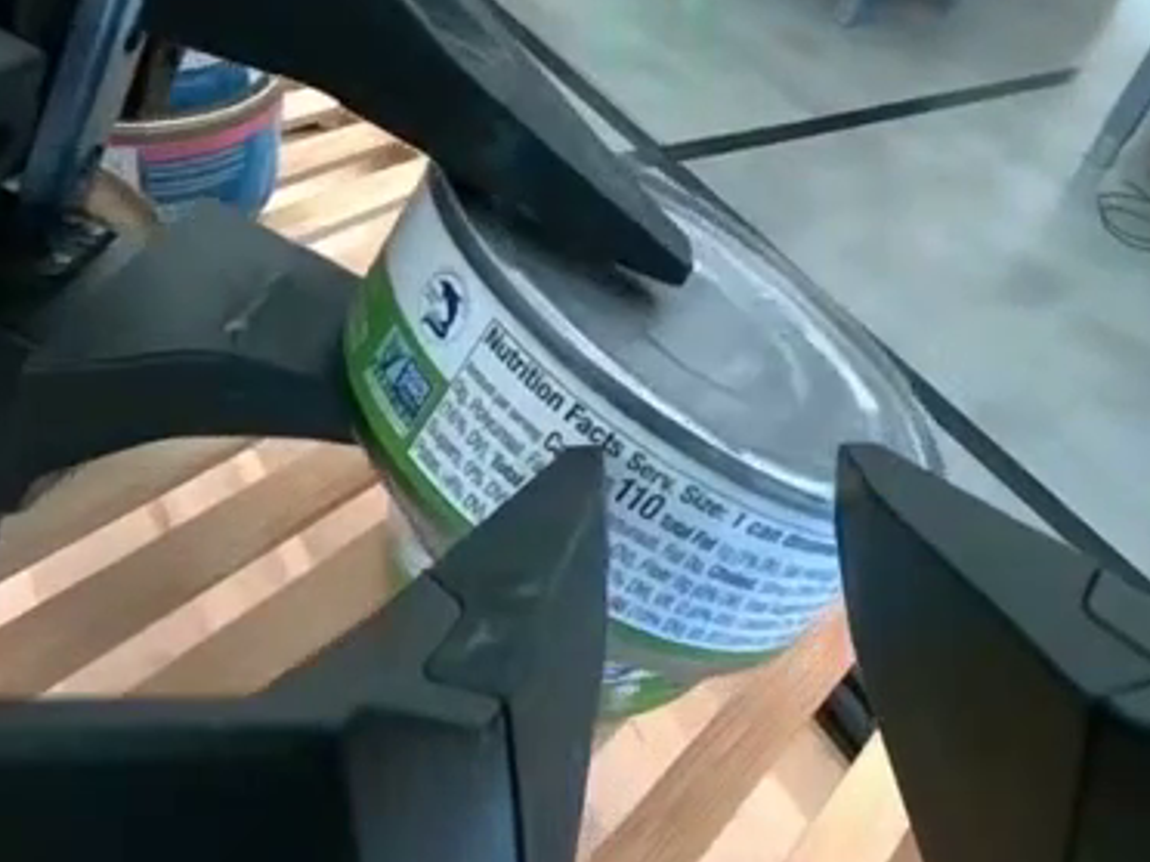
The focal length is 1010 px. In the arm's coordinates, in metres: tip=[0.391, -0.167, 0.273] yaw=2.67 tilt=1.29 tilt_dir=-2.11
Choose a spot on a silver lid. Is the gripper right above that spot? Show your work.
Silver lid: pixel (786, 381)
Where the gripper would land: (689, 556)
Offset right in the picture ≈ 0.013 m
Offset up in the picture ≈ 0.027 m
Picture right, in the arm's axes = (cos(yaw), sin(yaw)) = (cos(2.67), sin(2.67)) = (-0.891, 0.454)
Picture up, in the arm's axes = (-sin(yaw), cos(yaw)) = (-0.454, -0.891)
Move = offset right × picture right + offset up × picture up = 0.013 × (-0.891, 0.454) + 0.027 × (-0.454, -0.891) = (-0.024, -0.018) m
Goal = tip + move = (0.391, -0.167) + (-0.024, -0.018) = (0.367, -0.185) m
Length of the move = √((-0.024)² + (-0.018)²) = 0.030 m
Lined up (within 0.02 m)? 0.030 ≥ 0.02, so no
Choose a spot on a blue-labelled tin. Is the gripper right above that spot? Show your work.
Blue-labelled tin: pixel (199, 131)
Where the gripper would land: (689, 556)
Offset right in the picture ≈ -0.106 m
Offset up in the picture ≈ 0.160 m
Picture right, in the arm's axes = (cos(yaw), sin(yaw)) = (cos(2.67), sin(2.67)) = (-0.891, 0.454)
Picture up, in the arm's axes = (-sin(yaw), cos(yaw)) = (-0.454, -0.891)
Move = offset right × picture right + offset up × picture up = -0.106 × (-0.891, 0.454) + 0.160 × (-0.454, -0.891) = (0.022, -0.191) m
Goal = tip + move = (0.391, -0.167) + (0.022, -0.191) = (0.413, -0.358) m
Length of the move = √(0.022² + (-0.191)²) = 0.192 m
Lined up (within 0.02 m)? 0.192 ≥ 0.02, so no
